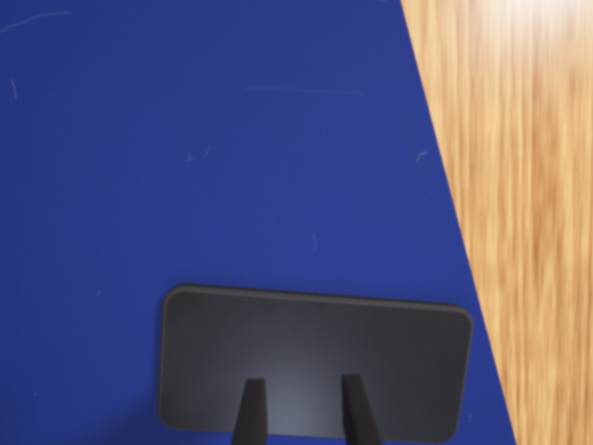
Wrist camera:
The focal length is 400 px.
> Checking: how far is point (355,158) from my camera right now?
0.187 m
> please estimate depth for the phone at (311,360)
0.190 m
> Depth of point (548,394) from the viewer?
0.207 m
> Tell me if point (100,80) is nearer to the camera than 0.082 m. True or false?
false
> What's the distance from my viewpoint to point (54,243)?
0.187 m
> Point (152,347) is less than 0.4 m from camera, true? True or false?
true
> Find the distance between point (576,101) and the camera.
0.189 m
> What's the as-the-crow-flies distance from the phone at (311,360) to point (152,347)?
0.077 m
